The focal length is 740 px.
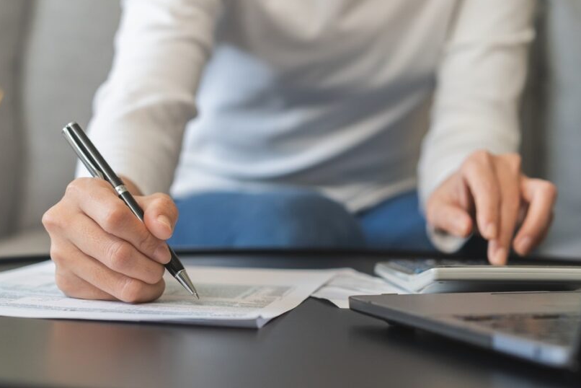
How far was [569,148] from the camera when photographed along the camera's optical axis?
66.5 inches

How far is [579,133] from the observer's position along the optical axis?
167 centimetres

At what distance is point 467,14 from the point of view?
1293mm

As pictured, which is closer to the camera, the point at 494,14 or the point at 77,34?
the point at 494,14

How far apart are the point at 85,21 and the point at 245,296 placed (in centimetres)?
135

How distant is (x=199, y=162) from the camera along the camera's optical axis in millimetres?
1348

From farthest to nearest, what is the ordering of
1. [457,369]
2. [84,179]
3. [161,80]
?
[161,80] > [84,179] > [457,369]

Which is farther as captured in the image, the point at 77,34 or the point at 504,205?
the point at 77,34

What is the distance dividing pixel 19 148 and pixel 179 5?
86cm

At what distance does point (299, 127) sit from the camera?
4.21 feet

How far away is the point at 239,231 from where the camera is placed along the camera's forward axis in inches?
36.7

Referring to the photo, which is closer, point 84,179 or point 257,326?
point 257,326

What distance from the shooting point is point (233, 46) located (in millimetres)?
1260

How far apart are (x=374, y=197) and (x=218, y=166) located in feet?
0.94

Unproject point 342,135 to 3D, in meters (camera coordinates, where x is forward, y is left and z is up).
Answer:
(1.30, -0.09, 0.10)

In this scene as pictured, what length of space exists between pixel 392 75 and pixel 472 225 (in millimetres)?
569

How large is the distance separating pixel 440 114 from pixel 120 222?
2.65ft

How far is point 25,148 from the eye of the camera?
171 cm

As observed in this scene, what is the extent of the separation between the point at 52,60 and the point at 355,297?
1428 mm

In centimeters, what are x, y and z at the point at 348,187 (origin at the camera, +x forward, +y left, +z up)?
(132, -10, 1)

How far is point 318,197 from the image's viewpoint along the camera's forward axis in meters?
0.97

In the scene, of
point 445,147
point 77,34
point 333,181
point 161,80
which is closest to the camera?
point 161,80

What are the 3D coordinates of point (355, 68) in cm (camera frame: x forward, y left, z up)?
(127, -11, 22)
